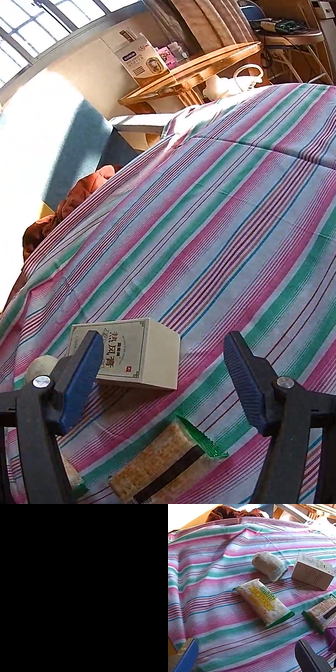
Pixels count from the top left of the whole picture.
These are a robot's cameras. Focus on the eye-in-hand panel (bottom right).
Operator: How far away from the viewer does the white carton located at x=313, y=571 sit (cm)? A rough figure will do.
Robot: 31 centimetres
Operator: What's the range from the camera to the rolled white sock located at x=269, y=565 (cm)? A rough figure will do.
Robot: 31 centimetres
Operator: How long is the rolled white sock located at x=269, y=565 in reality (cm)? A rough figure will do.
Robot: 8 centimetres
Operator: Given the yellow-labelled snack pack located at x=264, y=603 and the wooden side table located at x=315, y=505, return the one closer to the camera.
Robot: the yellow-labelled snack pack
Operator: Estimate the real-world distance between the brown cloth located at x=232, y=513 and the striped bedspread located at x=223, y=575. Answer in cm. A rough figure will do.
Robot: 44 centimetres
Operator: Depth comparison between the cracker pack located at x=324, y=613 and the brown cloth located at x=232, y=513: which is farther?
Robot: the brown cloth
